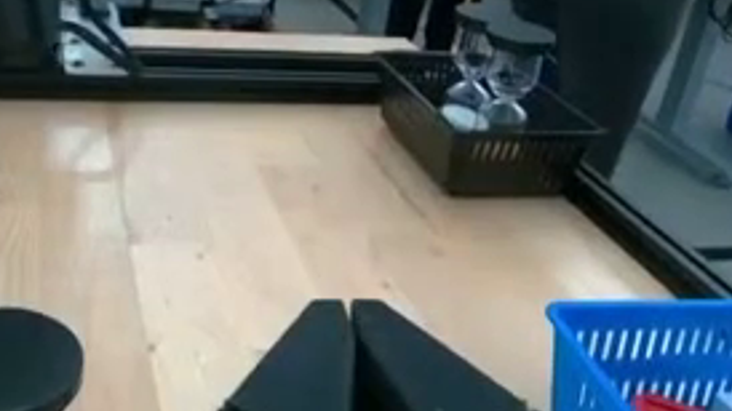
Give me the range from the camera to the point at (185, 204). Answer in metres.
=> roughly 0.515 metres
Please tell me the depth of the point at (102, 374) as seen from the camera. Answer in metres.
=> roughly 0.367 metres
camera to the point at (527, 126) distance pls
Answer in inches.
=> roughly 25.1 inches
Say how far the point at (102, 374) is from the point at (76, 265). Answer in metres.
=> roughly 0.090 metres
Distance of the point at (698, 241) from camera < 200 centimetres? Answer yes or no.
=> no
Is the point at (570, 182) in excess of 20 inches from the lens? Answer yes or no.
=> yes
